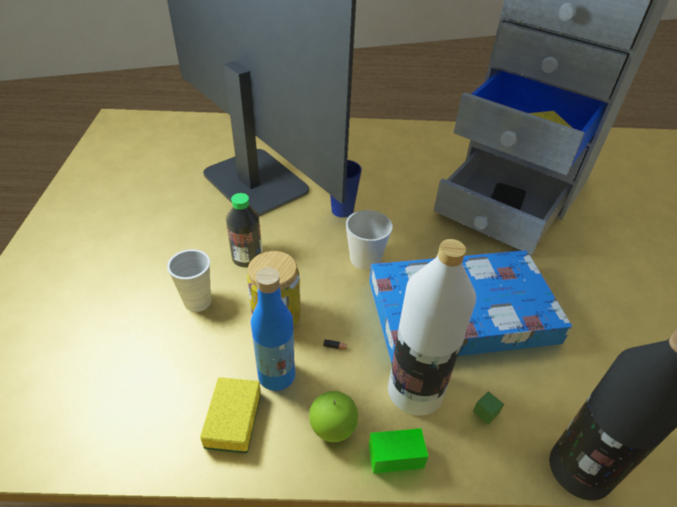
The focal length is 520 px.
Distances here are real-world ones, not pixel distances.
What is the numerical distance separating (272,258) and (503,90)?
2.090 ft

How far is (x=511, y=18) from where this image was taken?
0.95 metres

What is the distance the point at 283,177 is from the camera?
119.4 centimetres

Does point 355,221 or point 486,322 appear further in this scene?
point 355,221

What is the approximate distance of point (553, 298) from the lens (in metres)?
0.90

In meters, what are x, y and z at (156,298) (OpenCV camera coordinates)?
(-0.328, 0.082, 0.934)

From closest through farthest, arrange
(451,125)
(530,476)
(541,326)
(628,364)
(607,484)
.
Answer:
(628,364), (607,484), (530,476), (541,326), (451,125)

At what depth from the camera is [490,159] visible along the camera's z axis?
1194 millimetres

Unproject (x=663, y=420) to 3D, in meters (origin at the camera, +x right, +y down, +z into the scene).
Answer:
(0.346, 0.178, 0.550)

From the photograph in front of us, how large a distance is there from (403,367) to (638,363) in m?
0.29

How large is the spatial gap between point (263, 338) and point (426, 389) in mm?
242

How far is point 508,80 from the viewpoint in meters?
1.09

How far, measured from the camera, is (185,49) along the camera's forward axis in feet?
3.85

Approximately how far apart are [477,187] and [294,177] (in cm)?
42.3

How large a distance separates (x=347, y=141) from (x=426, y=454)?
489 mm

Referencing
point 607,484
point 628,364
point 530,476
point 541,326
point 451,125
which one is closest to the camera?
point 628,364

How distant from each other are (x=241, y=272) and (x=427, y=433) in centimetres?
45.1

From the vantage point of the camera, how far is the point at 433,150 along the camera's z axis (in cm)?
131.6

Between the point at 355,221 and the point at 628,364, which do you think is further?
the point at 355,221

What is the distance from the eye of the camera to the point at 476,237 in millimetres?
1083

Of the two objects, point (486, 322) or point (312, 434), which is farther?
point (486, 322)

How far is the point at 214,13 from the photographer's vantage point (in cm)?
99.8

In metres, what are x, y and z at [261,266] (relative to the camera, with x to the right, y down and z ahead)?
(-0.123, 0.021, 0.829)
